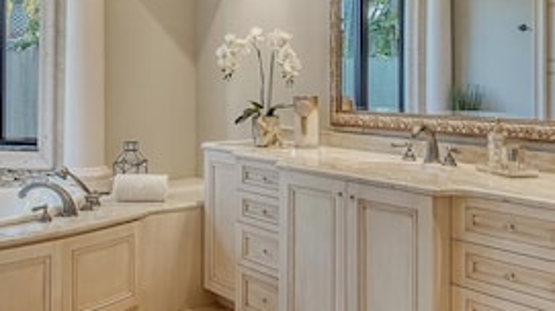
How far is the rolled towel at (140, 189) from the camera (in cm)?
348.8
